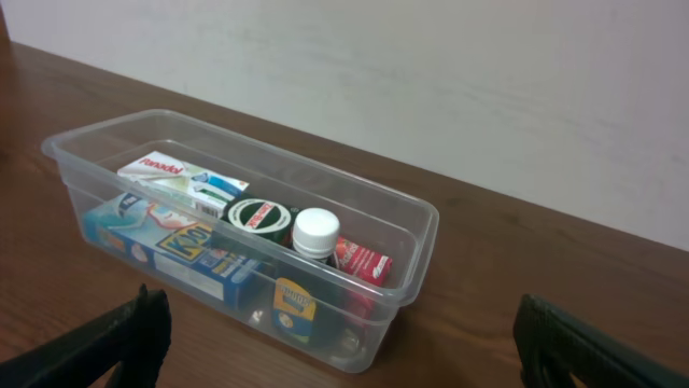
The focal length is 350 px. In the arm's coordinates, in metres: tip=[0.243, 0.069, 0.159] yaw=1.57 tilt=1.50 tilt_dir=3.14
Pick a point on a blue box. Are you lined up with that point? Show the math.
Blue box: pixel (199, 258)
Spot straight below the gripper: below the image
Offset right in the image ≈ -0.097 m
Offset up in the image ≈ 0.146 m
Image right, in the arm's axes = (cos(yaw), sin(yaw)) = (cos(1.57), sin(1.57)) = (0.001, 1.000)
Image up, in the arm's axes = (-sin(yaw), cos(yaw)) = (-1.000, 0.001)
Move = offset right × image right + offset up × image up = -0.097 × (0.001, 1.000) + 0.146 × (-1.000, 0.001) = (-0.146, -0.097) m
Target = tip + move = (0.243, 0.069) + (-0.146, -0.097) = (0.097, -0.028) m
Distance to move = √((-0.146)² + (-0.097)²) = 0.175 m
Lined up (within 0.02 m)? 0.175 ≥ 0.02, so no
